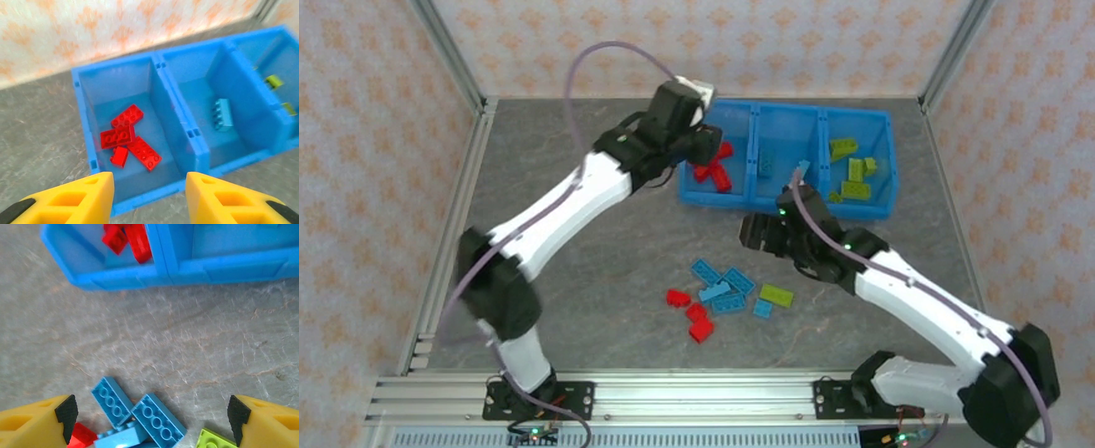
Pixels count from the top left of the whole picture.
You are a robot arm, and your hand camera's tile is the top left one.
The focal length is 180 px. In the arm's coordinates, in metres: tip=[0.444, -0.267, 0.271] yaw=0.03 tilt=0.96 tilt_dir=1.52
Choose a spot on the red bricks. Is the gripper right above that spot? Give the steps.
Red bricks: at (128, 139)
Where the gripper would land: (137, 201)
Error right in the picture ~ -0.017 m
Error up in the picture ~ 0.107 m
Picture right, in the arm's axes = (cos(yaw), sin(yaw)) = (cos(0.03), sin(0.03)) = (1.000, 0.030)
Picture up, in the arm's axes = (-sin(yaw), cos(yaw)) = (-0.030, 1.000)
Move = error right * picture right + error up * picture up = -0.017 * (1.000, 0.030) + 0.107 * (-0.030, 1.000) = (-0.020, 0.106) m
New position = tip + move = (0.444, -0.267) + (-0.020, 0.106) = (0.424, -0.161) m
Length of the move = sqrt((-0.020)**2 + 0.106**2) = 0.108 m
Lined up (within 0.02 m)? 0.108 >= 0.02, so no
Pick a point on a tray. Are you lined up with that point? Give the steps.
Tray: at (83, 121)
Where the gripper would land: (137, 201)
Error right in the picture ~ -0.082 m
Error up in the picture ~ 0.104 m
Picture right, in the arm's axes = (cos(yaw), sin(yaw)) = (cos(0.03), sin(0.03)) = (1.000, 0.030)
Picture up, in the arm's axes = (-sin(yaw), cos(yaw)) = (-0.030, 1.000)
Move = error right * picture right + error up * picture up = -0.082 * (1.000, 0.030) + 0.104 * (-0.030, 1.000) = (-0.085, 0.102) m
New position = tip + move = (0.444, -0.267) + (-0.085, 0.102) = (0.359, -0.165) m
Length of the move = sqrt((-0.085)**2 + 0.102**2) = 0.133 m
Lined up (within 0.02 m)? 0.133 >= 0.02, so no
